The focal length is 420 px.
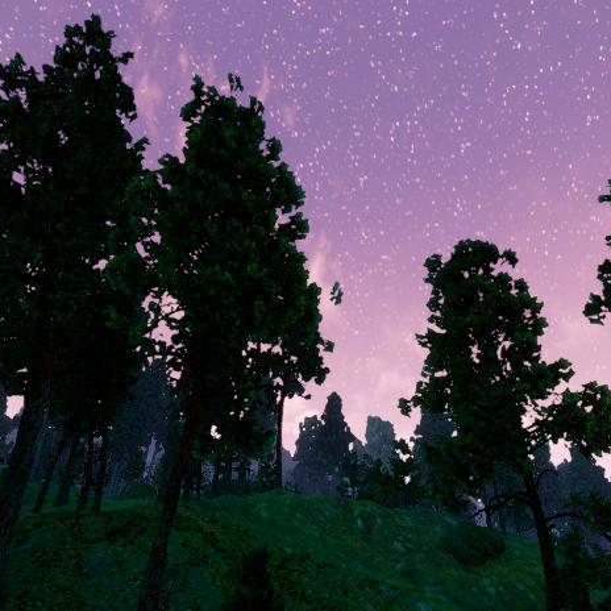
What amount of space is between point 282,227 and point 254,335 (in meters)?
5.12

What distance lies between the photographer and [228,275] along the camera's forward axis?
40.0 ft

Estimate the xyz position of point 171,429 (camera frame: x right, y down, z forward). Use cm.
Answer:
(-1305, 1214, 3945)

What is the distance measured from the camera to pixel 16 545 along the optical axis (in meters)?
21.8

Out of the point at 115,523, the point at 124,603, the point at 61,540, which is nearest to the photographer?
the point at 124,603

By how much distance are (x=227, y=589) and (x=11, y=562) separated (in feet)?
38.2

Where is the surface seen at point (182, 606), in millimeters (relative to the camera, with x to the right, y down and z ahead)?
(-6292, 15338, 20033)

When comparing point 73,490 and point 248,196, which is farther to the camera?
point 73,490

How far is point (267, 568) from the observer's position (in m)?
29.4

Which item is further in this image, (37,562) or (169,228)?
(37,562)

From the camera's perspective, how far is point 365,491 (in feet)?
166

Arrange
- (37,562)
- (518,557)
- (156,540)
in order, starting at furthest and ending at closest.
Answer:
1. (518,557)
2. (37,562)
3. (156,540)

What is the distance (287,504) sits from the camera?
4228cm

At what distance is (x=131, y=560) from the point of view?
21.4 m

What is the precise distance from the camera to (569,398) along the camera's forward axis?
48.1 ft

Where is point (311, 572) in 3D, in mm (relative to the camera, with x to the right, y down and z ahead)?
(407, 20488, 30876)

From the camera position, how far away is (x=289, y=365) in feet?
191

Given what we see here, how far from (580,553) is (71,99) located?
3132 centimetres

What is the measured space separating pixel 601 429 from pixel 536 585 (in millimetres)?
31814

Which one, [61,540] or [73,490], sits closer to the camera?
[61,540]

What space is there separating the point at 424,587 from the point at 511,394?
28.7 meters

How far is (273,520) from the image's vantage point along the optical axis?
3745cm

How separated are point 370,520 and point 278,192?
129 ft
